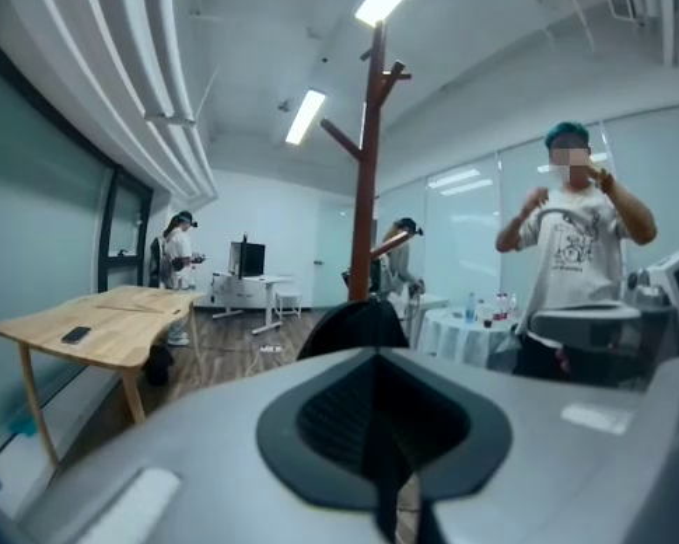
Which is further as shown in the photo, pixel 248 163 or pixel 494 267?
pixel 248 163

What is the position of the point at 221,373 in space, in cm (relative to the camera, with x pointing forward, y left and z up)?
(193.4, 117.5, -101.3)

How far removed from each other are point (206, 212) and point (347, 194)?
3037 millimetres

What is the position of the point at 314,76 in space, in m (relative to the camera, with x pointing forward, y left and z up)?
(2.199, 0.438, 2.626)

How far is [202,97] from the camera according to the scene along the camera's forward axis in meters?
2.254

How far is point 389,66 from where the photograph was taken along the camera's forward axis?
6.244 feet

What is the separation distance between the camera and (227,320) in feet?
11.545

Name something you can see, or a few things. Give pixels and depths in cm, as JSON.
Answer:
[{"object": "brown wooden coat rack", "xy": [367, 174], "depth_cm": 34.0}]

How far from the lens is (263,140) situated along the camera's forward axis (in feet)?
12.823

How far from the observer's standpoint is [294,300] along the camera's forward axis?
4.358 metres

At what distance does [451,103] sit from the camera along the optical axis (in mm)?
2268

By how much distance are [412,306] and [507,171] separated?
1835 mm

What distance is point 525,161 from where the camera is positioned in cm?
151.3

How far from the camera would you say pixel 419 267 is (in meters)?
2.988

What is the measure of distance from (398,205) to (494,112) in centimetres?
209.8

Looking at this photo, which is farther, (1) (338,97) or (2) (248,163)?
(2) (248,163)

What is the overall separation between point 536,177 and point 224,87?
13.920ft

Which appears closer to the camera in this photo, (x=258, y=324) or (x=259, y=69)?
(x=259, y=69)
